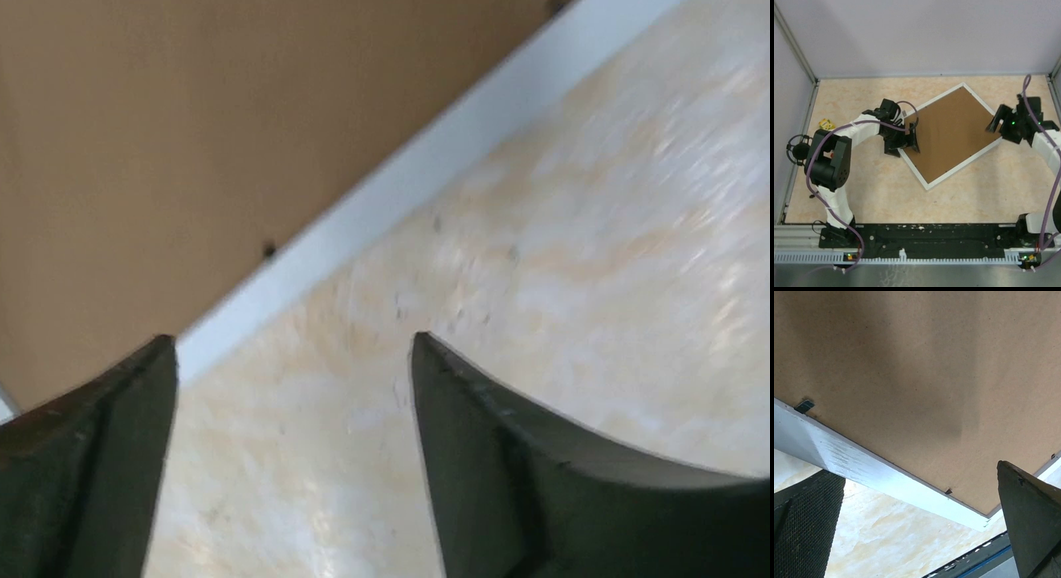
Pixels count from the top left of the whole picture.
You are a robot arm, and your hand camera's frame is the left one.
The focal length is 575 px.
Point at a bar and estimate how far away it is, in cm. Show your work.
Pixel: (436, 141)
Edge pixels: (439, 118), (474, 163)
Apparent size = √((474 − 439)² + (163 − 118)²) = 57 px
True size ≈ 2.1 cm
Distance = focal length × true size ÷ apparent size = 575 × 2.1 ÷ 57 = 21.2 cm
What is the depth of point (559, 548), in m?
0.07
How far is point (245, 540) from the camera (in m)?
0.33
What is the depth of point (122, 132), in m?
0.26
